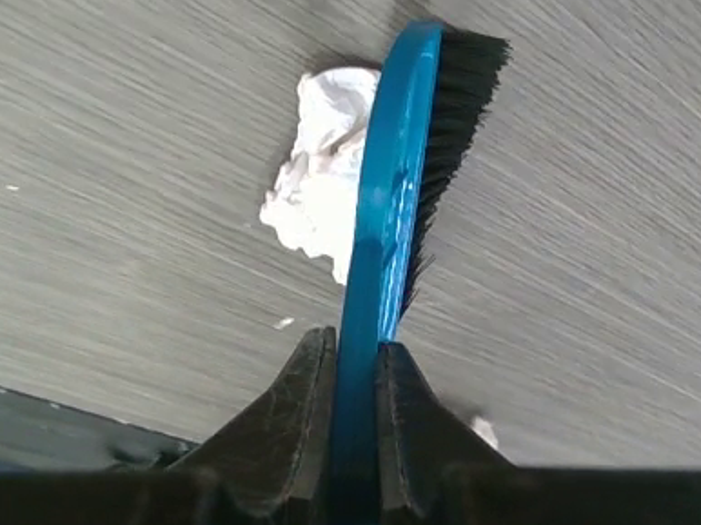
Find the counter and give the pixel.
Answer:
(60, 64)

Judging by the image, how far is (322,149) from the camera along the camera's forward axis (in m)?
0.23

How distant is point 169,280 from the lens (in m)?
0.27

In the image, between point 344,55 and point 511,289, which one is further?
point 511,289

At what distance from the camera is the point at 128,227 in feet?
0.82

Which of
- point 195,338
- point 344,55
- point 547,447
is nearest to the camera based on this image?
point 344,55

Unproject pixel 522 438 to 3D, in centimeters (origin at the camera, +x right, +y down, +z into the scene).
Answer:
(9.0, 9.2, 37.0)

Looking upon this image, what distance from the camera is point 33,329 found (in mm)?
282

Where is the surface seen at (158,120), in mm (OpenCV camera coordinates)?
(-59, -43, 220)

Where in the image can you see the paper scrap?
(325,177)

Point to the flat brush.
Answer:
(385, 173)

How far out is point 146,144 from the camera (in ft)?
0.74

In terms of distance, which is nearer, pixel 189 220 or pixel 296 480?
pixel 296 480

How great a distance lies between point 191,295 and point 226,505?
0.24 metres

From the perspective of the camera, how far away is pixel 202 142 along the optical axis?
0.742 feet

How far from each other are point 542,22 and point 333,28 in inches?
2.40

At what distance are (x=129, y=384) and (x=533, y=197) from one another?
0.19m

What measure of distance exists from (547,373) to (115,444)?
0.683 ft

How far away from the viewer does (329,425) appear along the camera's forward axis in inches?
4.31

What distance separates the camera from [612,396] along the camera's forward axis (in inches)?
13.74
